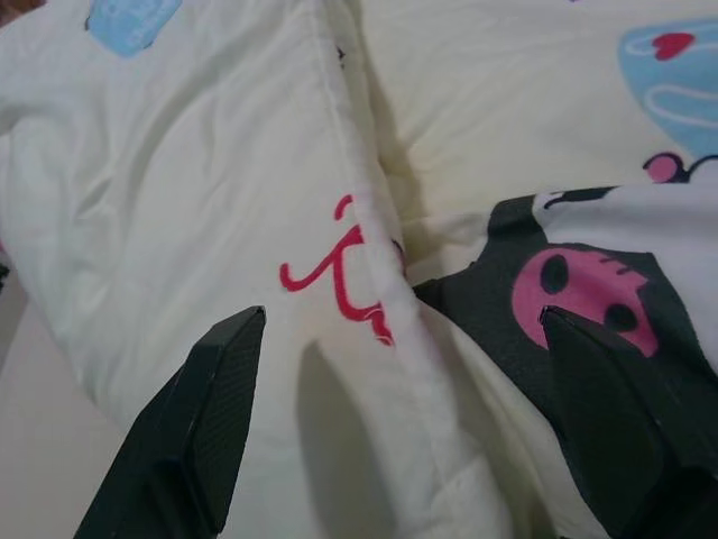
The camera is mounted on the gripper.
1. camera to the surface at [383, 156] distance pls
18.7 cm or so.
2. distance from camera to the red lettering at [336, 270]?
The camera is 13.2 cm from the red lettering at [336, 270].
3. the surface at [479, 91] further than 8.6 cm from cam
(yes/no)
Yes
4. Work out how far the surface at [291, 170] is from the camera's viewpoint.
About 16.1 cm from the camera.
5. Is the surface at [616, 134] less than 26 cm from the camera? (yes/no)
Yes
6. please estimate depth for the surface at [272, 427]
Roughly 11.8 cm from the viewpoint.
